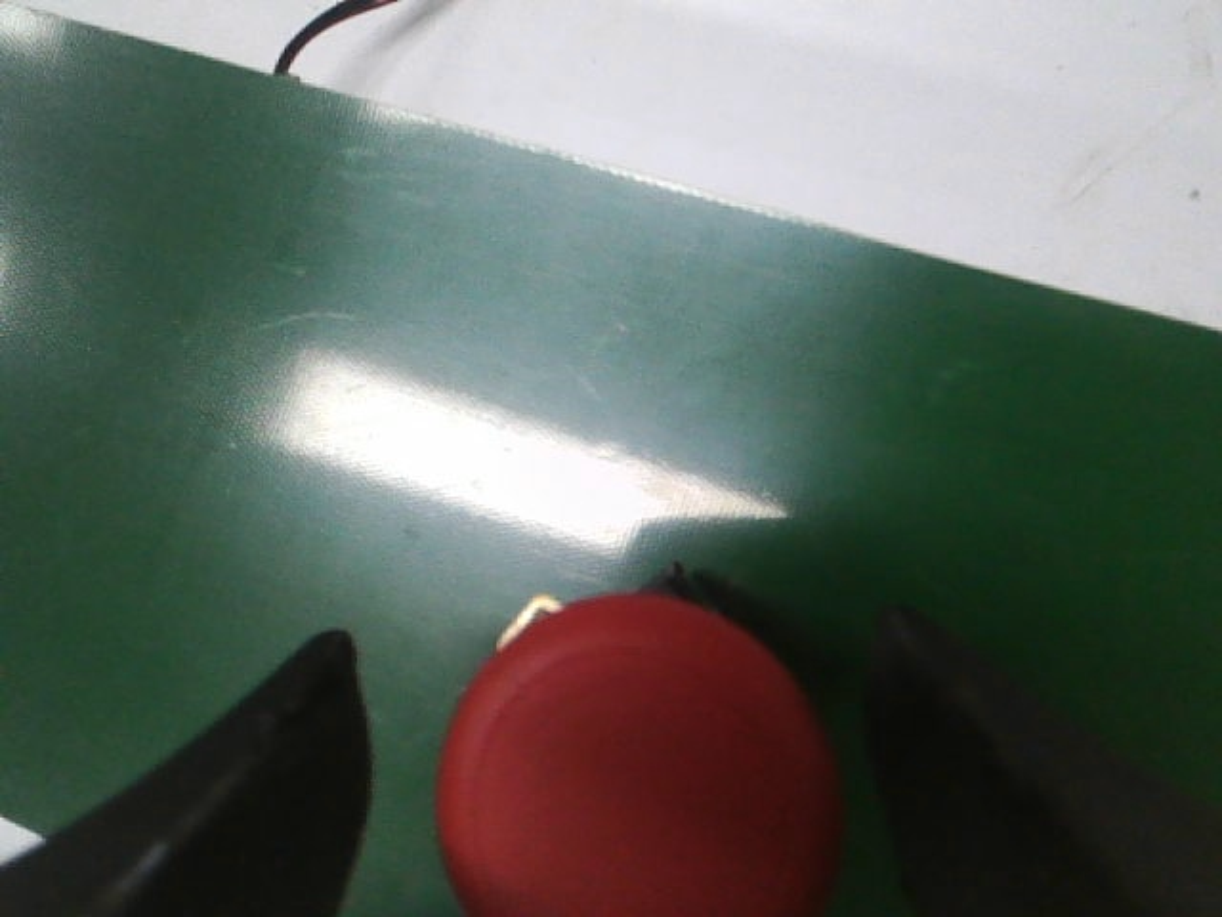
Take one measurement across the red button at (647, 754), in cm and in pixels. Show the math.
Actual size ≈ 3.9 cm
Edge pixels: (442, 754), (831, 754)
Size in the image = 831 - 442 = 389 px
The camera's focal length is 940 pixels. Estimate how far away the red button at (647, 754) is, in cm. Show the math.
Depth = focal length · actual size / size in the image = 940 · 3.9 / 389 = 9.4 cm
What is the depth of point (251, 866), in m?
0.090
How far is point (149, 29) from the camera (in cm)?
27.5
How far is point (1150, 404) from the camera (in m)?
0.154
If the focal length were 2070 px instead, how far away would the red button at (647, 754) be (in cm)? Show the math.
Depth = focal length · actual size / size in the image = 2070 · 3.9 / 389 = 20.8 cm
